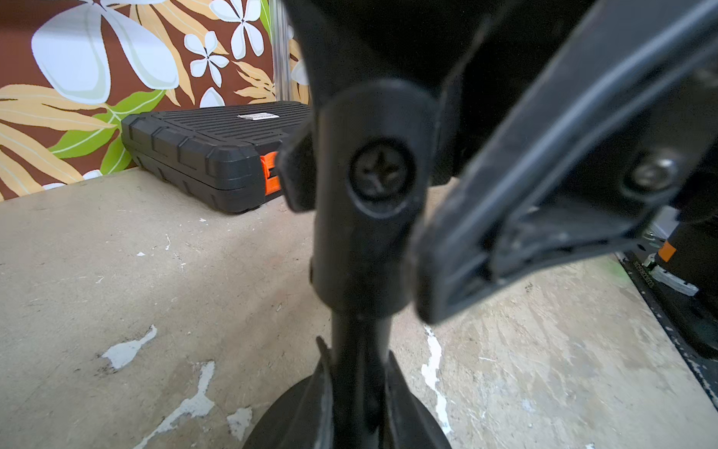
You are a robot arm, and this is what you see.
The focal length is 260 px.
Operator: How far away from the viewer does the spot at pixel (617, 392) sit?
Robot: about 18.3 centimetres
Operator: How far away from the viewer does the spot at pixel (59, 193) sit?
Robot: about 34.1 centimetres
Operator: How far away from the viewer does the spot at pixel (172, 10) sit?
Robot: about 45.5 centimetres
